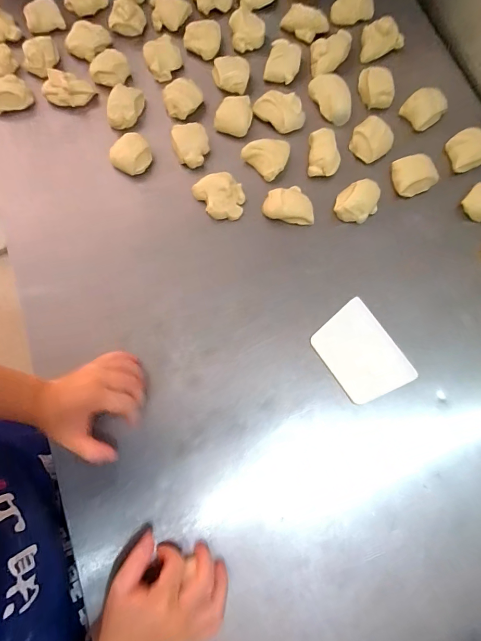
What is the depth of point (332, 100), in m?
0.56
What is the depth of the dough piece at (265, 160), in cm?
55.6
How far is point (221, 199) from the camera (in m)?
0.53
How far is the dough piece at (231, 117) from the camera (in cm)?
57.3
